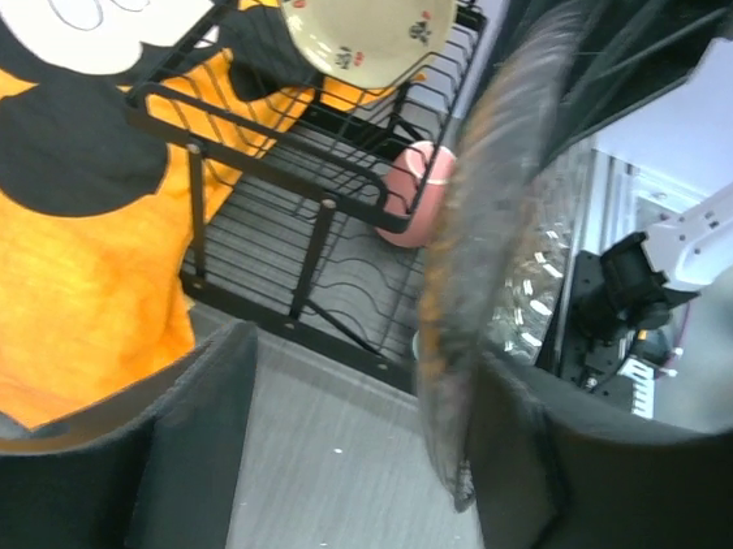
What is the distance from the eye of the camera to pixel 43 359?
399 millimetres

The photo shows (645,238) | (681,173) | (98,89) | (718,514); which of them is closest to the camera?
(718,514)

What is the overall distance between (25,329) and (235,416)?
1.177 ft

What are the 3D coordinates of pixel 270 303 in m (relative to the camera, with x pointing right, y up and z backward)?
(-0.100, -0.030, -0.530)

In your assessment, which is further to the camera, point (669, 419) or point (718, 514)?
point (669, 419)

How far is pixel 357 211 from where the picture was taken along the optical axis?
1.081 ft

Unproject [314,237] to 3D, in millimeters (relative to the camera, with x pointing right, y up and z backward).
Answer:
(-37, 26, -363)

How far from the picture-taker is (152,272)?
434 millimetres

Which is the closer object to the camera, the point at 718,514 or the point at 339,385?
the point at 718,514

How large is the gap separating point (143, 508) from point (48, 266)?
0.39 m

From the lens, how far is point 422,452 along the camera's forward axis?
0.51m

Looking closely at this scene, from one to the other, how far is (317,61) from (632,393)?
1.628ft

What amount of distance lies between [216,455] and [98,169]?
38.6 cm

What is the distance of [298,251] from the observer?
568 millimetres

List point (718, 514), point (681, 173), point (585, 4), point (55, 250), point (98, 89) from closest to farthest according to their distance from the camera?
point (718, 514)
point (585, 4)
point (55, 250)
point (98, 89)
point (681, 173)

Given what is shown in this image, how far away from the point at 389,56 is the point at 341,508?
0.40 meters

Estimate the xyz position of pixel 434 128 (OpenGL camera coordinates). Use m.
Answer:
(0.099, 0.213, -0.743)

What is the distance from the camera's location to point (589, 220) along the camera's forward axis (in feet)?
2.34

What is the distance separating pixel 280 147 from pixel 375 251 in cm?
18.1

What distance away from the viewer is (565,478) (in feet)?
0.23

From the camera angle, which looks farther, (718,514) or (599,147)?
(599,147)

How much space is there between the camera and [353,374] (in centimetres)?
52.9

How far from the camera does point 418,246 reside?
23.27 inches
